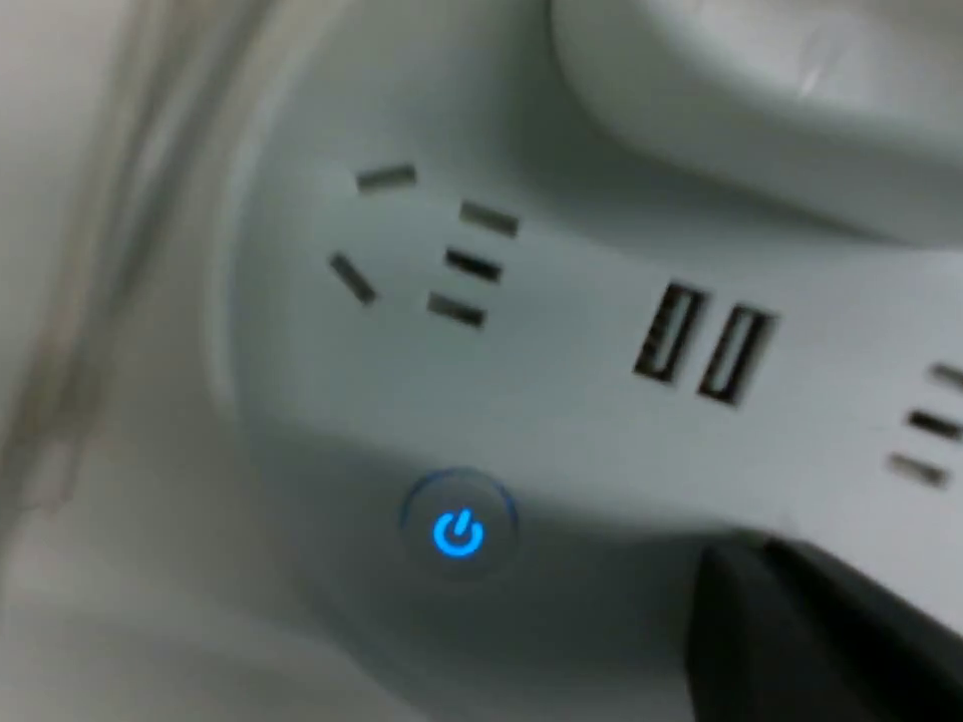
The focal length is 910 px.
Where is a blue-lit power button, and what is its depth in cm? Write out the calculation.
Position in the image: (461, 509)
Opposite edges: (401, 523), (517, 523)
Size in the image = 517 - 401 = 116 px
True size ≈ 1.6 cm
Distance from the camera = focal length * true size / size in the image = 910 * 1.6 / 116 = 12.6 cm
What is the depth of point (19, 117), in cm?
11.3
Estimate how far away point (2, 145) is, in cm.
11.4
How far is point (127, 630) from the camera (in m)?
0.164
